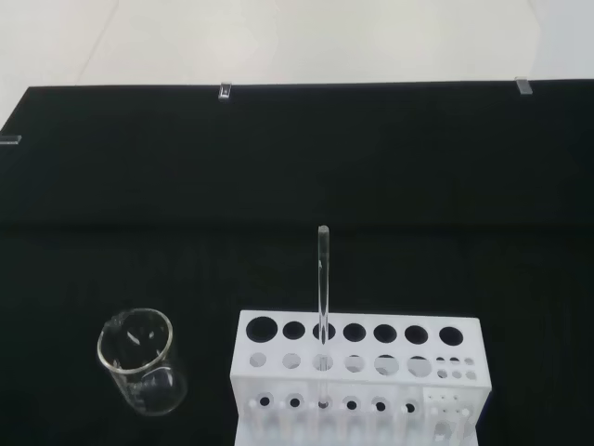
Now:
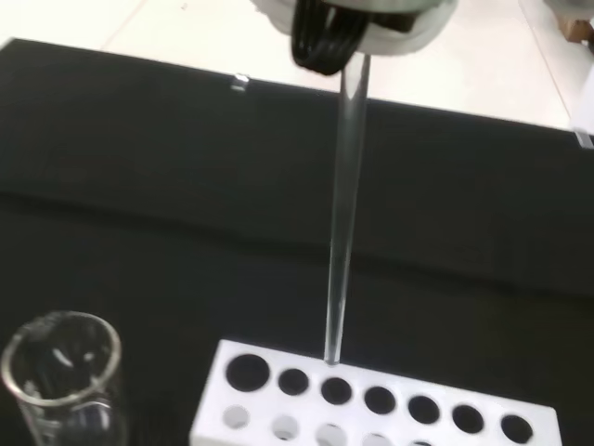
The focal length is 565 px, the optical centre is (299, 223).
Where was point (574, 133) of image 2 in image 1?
[515, 82]
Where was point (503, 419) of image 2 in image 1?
[441, 331]
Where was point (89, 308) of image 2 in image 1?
[142, 302]
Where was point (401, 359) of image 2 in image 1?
[379, 300]
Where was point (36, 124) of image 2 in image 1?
[66, 162]
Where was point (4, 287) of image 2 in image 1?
[76, 297]
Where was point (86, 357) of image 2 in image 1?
[150, 336]
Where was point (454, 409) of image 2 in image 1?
[406, 329]
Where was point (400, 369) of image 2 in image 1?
[378, 308]
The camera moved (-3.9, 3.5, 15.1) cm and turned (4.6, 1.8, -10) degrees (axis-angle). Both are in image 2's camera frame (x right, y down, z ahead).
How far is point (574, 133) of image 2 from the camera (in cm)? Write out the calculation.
In image 1: (515, 82)
Lens distortion: small
With the camera's turn undone = (515, 82) rotated by (-4.6, -1.8, 10) degrees = (509, 167)
Parallax in x = 509 - 574 = -65 px
Pixels from centre = 509 - 299 = 210 px
Depth = (focal length * move right - pixels from centre * move ahead) / parallax = (565 * (-3.9) - 210 * 15.1) / (-65) = (-2203.5 - 3171) / (-65) = -5374.5 / (-65) = 82.7 cm
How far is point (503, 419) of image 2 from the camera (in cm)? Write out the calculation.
In image 1: (441, 331)
Lens distortion: small
With the camera's turn undone = (441, 331) rotated by (-4.6, -1.8, 10) degrees = (400, 400)
Parallax in x = 400 - 503 = -103 px
Pixels from centre = 400 - 299 = 101 px
Depth = (focal length * move right - pixels from centre * move ahead) / parallax = (565 * (-3.9) - 101 * 15.1) / (-103) = (-2203.5 - 1525.1) / (-103) = -3728.6 / (-103) = 36.2 cm
